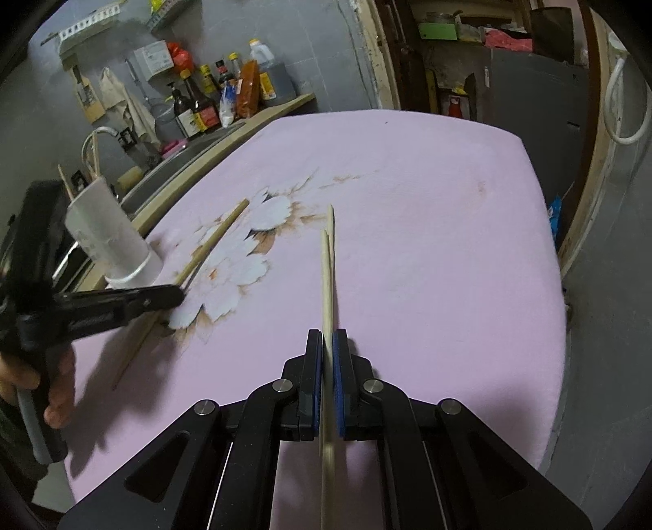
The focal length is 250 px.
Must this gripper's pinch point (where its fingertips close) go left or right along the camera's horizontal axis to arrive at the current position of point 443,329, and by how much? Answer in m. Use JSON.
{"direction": "right", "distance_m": 0.063}

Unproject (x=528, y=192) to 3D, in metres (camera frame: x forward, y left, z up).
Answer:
(0.163, -0.187, 0.073)

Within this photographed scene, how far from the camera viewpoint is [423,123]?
0.28 metres

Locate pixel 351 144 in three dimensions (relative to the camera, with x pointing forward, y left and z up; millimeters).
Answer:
(284, -35, 159)

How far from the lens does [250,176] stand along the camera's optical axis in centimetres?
31.2

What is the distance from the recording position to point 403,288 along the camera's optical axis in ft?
0.47

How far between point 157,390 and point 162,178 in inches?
32.42

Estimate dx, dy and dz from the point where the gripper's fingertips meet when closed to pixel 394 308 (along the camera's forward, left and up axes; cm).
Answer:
(0.9, -4.0, 1.6)

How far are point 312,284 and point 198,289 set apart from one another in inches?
4.07

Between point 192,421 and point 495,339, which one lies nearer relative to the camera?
point 192,421

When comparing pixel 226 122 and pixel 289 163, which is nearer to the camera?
pixel 289 163

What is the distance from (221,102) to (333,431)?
88.8cm

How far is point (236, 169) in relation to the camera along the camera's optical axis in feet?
1.14

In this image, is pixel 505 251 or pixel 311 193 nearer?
pixel 505 251

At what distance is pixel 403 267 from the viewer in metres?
0.15

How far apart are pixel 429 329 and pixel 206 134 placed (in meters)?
0.91

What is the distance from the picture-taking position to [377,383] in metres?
0.08

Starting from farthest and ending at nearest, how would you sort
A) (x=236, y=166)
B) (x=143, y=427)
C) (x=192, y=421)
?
(x=236, y=166) → (x=143, y=427) → (x=192, y=421)

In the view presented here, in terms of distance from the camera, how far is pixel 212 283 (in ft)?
0.64

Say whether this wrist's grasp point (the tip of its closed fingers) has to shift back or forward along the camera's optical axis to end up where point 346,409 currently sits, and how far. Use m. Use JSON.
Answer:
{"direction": "back", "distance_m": 0.059}

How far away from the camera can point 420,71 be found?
0.97 meters

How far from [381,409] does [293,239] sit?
159 mm

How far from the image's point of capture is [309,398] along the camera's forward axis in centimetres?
7.4

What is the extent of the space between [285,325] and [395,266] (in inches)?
3.09

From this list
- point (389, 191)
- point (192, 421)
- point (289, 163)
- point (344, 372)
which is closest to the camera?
point (192, 421)

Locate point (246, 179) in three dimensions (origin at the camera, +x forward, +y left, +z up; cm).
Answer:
(30.7, 10.2, 12.3)

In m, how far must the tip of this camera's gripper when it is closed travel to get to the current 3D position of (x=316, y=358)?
0.03
